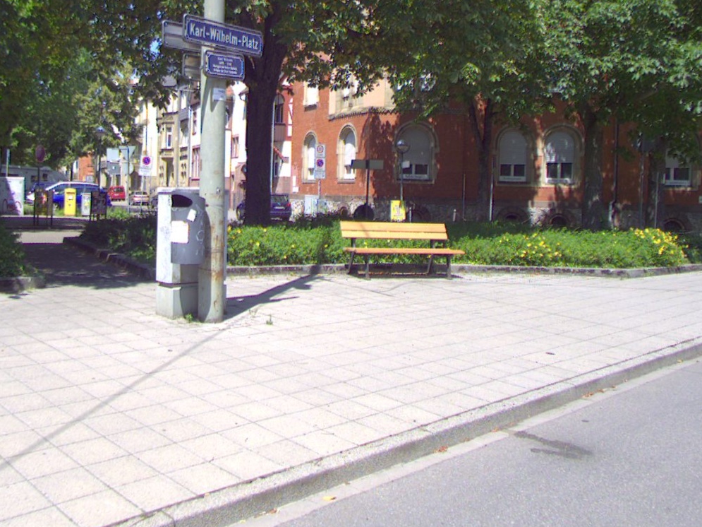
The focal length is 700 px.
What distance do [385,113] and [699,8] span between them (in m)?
14.5

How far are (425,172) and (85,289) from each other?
86.8 feet

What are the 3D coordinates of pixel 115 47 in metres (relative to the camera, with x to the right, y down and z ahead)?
(-3.84, -3.40, 10.86)

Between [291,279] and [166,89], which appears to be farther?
[166,89]

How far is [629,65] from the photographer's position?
1603 cm

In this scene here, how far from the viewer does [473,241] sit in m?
13.5

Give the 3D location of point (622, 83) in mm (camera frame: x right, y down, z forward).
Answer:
(5925, -3890, 16690)

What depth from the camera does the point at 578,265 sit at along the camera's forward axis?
13717 millimetres

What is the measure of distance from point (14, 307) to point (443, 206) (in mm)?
27870

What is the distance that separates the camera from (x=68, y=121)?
1850 inches

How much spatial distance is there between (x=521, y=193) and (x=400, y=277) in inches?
939

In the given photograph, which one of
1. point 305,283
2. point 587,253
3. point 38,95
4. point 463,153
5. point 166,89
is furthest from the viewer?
point 38,95

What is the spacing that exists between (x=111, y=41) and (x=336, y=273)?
5.17 meters

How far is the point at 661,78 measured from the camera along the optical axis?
690 inches

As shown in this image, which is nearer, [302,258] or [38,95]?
[302,258]

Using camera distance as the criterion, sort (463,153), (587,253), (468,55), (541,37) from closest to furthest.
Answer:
(468,55) < (587,253) < (541,37) < (463,153)

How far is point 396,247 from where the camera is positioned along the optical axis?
11345mm

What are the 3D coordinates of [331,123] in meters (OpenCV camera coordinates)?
(-1.02, -6.94, 36.17)

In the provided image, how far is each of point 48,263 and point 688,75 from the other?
42.6 feet

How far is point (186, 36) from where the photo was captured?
21.5 feet

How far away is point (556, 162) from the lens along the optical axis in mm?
34067

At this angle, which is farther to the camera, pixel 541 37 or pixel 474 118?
pixel 474 118

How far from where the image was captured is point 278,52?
15.9 m
